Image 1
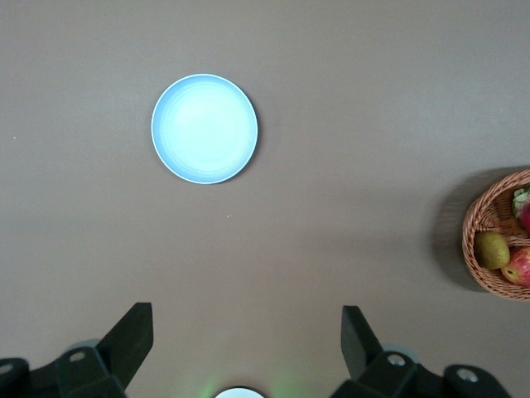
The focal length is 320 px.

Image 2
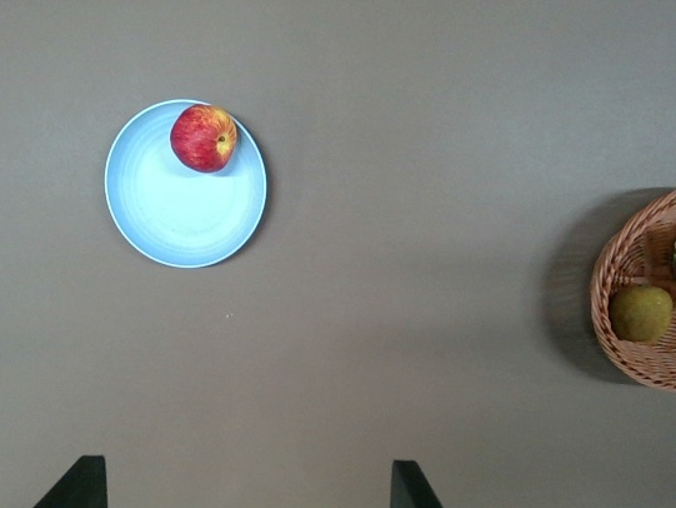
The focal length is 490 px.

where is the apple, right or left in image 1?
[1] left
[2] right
2
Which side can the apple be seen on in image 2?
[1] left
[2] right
1
